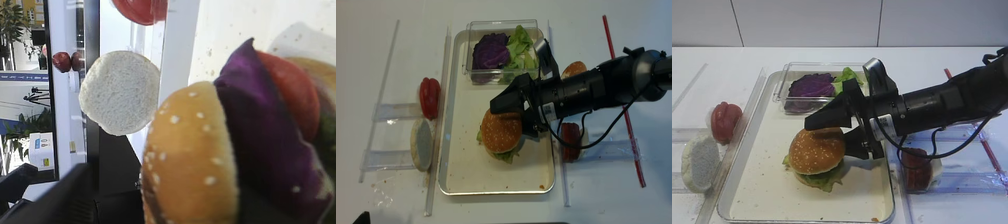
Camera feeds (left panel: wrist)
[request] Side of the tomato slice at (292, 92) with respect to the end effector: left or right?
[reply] Right
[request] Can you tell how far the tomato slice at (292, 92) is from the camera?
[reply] Approx. 4.4 in
